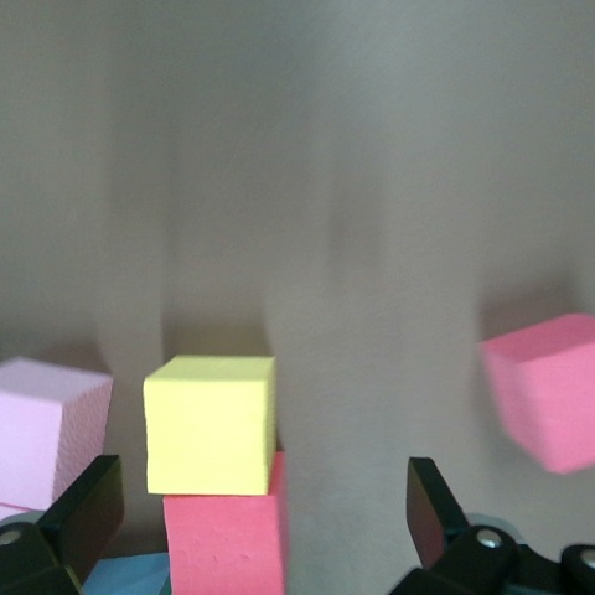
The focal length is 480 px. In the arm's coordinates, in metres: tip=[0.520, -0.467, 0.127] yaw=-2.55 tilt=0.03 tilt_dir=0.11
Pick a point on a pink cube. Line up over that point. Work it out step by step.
Pink cube: pixel (25, 420)
Spot straight below the gripper: (285, 386)
Gap right in the picture ≈ -0.131 m
Gap up in the picture ≈ -0.002 m
Picture right, in the arm's axes = (cos(yaw), sin(yaw)) = (cos(-2.55), sin(-2.55)) = (-0.830, -0.558)
Picture up, in the arm's axes = (-sin(yaw), cos(yaw)) = (0.558, -0.830)
Move = gap right * picture right + gap up * picture up = -0.131 * (-0.830, -0.558) + (-0.002) * (0.558, -0.830) = (0.108, 0.075) m
Goal = tip + move = (0.520, -0.467) + (0.108, 0.075) = (0.628, -0.392) m
Length of the move = sqrt(0.108^2 + 0.075^2) = 0.131 m
Lined up to begin with (within 0.02 m)? 0.131 >= 0.02, so no
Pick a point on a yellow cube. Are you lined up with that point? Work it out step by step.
Yellow cube: pixel (210, 405)
Spot straight below the gripper: (285, 386)
Gap right in the picture ≈ -0.032 m
Gap up in the picture ≈ 0.010 m (as if seen from straight overhead; perspective puts the point's pixel below the landing spot)
Picture right, in the arm's axes = (cos(yaw), sin(yaw)) = (cos(-2.55), sin(-2.55)) = (-0.830, -0.558)
Picture up, in the arm's axes = (-sin(yaw), cos(yaw)) = (0.558, -0.830)
Move = gap right * picture right + gap up * picture up = -0.032 * (-0.830, -0.558) + 0.010 * (0.558, -0.830) = (0.032, 0.010) m
Goal = tip + move = (0.520, -0.467) + (0.032, 0.010) = (0.552, -0.457) m
Length of the move = sqrt(0.032^2 + 0.010^2) = 0.034 m
Lined up (within 0.02 m)? 0.034 >= 0.02, so no
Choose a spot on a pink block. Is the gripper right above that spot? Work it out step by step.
Pink block: pixel (581, 403)
Spot straight below the gripper: (285, 386)
Gap right in the picture ≈ 0.148 m
Gap up in the picture ≈ 0.004 m
Picture right, in the arm's axes = (cos(yaw), sin(yaw)) = (cos(-2.55), sin(-2.55)) = (-0.830, -0.558)
Picture up, in the arm's axes = (-sin(yaw), cos(yaw)) = (0.558, -0.830)
Move = gap right * picture right + gap up * picture up = 0.148 * (-0.830, -0.558) + 0.004 * (0.558, -0.830) = (-0.121, -0.086) m
Goal = tip + move = (0.520, -0.467) + (-0.121, -0.086) = (0.399, -0.553) m
Length of the move = sqrt((-0.121)^2 + (-0.086)^2) = 0.148 m
Lined up (within 0.02 m)? 0.148 >= 0.02, so no
